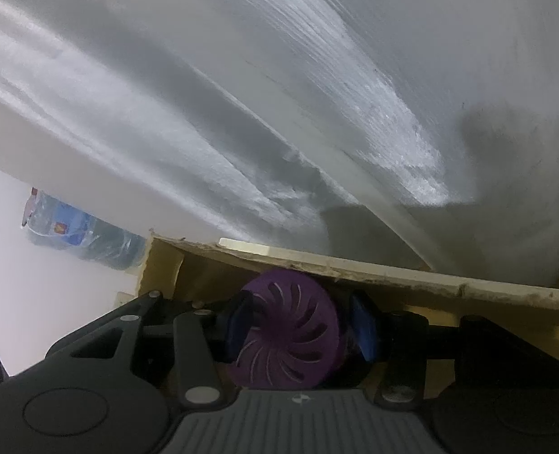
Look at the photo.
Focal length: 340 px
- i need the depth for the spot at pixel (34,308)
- Roughly 0.933 m
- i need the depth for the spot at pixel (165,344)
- Roughly 0.086 m
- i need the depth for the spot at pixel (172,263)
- Roughly 0.224 m
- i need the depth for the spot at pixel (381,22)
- Roughly 0.144 m
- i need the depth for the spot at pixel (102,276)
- Roughly 1.109 m
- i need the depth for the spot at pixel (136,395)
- Roughly 0.052 m
